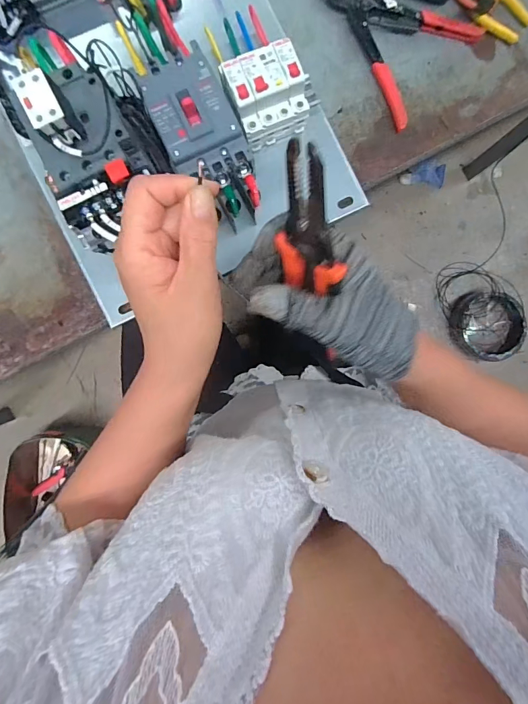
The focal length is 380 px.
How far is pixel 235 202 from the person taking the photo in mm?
403

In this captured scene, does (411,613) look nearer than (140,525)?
Yes

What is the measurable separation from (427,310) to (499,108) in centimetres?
74.9

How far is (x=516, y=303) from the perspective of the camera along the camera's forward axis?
1.05 m

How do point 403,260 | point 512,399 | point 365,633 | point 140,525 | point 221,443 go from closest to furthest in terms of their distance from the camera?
point 365,633 → point 140,525 → point 221,443 → point 512,399 → point 403,260

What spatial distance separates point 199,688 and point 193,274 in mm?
189

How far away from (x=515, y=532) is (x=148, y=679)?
0.17 meters

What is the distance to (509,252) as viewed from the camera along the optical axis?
3.696 feet

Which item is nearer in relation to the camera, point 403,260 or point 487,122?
point 487,122

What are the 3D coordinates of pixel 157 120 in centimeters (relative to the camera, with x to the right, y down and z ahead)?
(-10.0, -22.7, 36.1)

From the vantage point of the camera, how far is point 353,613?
174 mm

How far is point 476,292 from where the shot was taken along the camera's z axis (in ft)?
3.50

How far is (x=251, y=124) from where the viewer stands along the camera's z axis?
377 millimetres

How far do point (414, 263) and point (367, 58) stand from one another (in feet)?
2.52

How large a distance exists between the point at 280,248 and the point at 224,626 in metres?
0.21

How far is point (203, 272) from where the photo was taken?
23.0cm

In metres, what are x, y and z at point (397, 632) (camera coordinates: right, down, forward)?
(0.057, 0.115, 0.163)

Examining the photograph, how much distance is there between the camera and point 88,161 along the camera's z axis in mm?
323

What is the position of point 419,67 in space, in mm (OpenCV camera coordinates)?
(194, -351, 423)

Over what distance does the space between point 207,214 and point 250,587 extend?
0.20 m

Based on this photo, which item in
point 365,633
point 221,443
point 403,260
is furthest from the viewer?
point 403,260

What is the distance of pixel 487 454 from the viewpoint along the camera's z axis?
214 millimetres

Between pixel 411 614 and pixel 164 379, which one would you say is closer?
pixel 411 614
